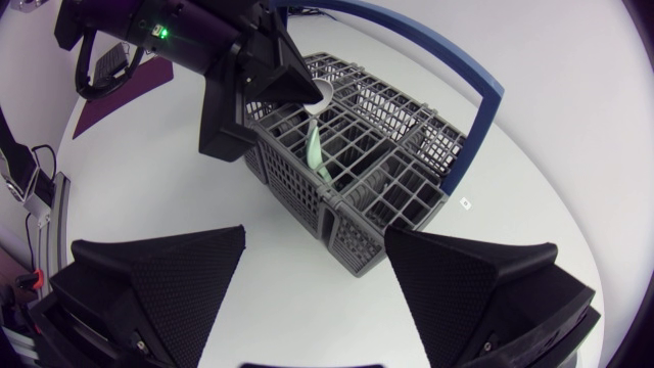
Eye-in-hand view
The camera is 10 in above the work surface.
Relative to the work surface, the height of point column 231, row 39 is 8 in.
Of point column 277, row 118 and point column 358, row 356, point column 358, row 356 is lower.
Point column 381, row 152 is 5 in above the work surface.
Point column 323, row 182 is 5 in above the work surface.
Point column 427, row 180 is 5 in above the work surface.
